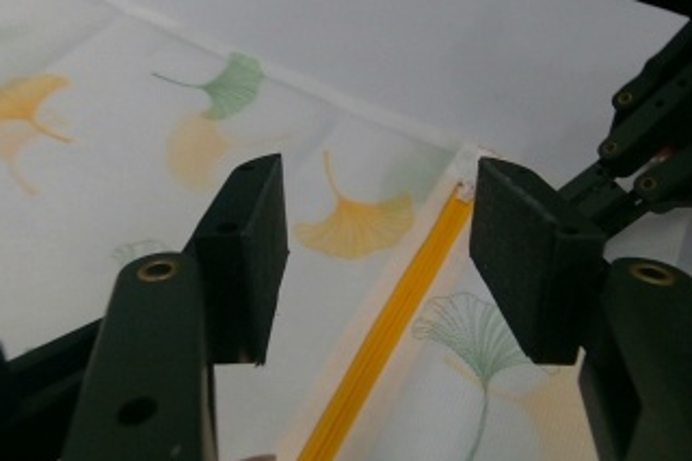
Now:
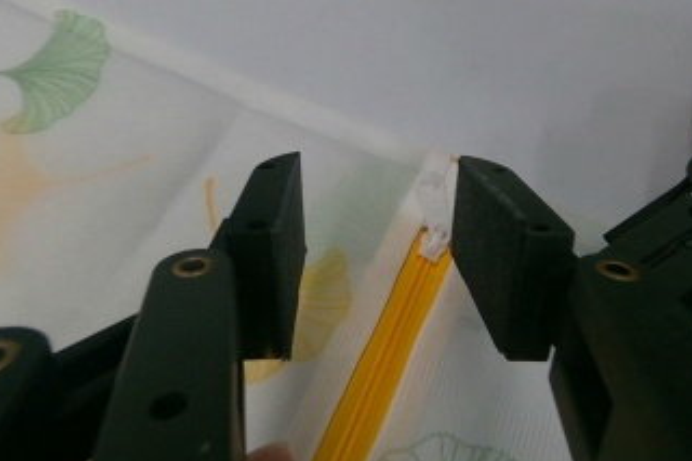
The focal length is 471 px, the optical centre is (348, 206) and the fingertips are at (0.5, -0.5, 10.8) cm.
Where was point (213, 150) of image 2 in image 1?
[328, 135]
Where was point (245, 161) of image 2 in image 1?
[348, 142]
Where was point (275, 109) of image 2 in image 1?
[365, 114]
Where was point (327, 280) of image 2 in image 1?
[398, 208]
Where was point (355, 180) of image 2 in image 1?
[416, 156]
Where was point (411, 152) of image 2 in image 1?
[451, 142]
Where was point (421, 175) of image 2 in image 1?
[459, 153]
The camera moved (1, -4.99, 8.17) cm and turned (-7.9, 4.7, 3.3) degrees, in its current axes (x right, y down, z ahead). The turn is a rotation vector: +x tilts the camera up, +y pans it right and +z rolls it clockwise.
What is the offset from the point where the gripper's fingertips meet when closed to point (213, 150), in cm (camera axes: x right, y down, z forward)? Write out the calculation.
In image 1: (328, 135)
Lens distortion: small
With the camera's turn undone = (328, 135) rotated by (7.9, -4.7, -3.3) degrees = (282, 68)
Disparity in y = 68 - 150 = -82 px
Pixels from centre = 68 - 206 = -138 px
Depth = (focal length * move down - pixels from centre * move ahead) / disparity = (471 * (-4.99) - (-138) * 8.17) / (-82) = (-2350.29 - (-1127.46)) / (-82) = -1222.83 / (-82) = 14.9 cm
Right of the camera = (x - centre x) * depth / focal length = (213 - 348) * 14.9 / 471 = -4.3 cm
Down from the camera = (y - centre y) * depth / focal length = (150 - 206) * 14.9 / 471 = -1.8 cm
Offset = (right, down, depth) - fingertips = (-4.3, -1.8, 14.9) - (0.5, -0.5, 10.8) = (-4.8, -1.3, 4.1) cm
Is that point where the fingertips would close? no
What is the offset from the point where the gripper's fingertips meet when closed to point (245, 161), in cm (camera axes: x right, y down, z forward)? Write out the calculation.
In image 1: (348, 142)
Lens distortion: small
With the camera's turn undone = (348, 142) rotated by (7.9, -4.7, -3.3) degrees = (303, 75)
Disparity in y = 75 - 161 = -86 px
Pixels from centre = 75 - 206 = -131 px
Depth = (focal length * move down - pixels from centre * move ahead) / disparity = (471 * (-4.99) - (-131) * 8.17) / (-86) = (-2350.29 - (-1070.27)) / (-86) = -1280.02 / (-86) = 14.9 cm
Right of the camera = (x - centre x) * depth / focal length = (245 - 348) * 14.9 / 471 = -3.3 cm
Down from the camera = (y - centre y) * depth / focal length = (161 - 206) * 14.9 / 471 = -1.4 cm
Offset = (right, down, depth) - fingertips = (-3.3, -1.4, 14.9) - (0.5, -0.5, 10.8) = (-3.8, -0.9, 4.1) cm
Is that point where the fingertips would close? no
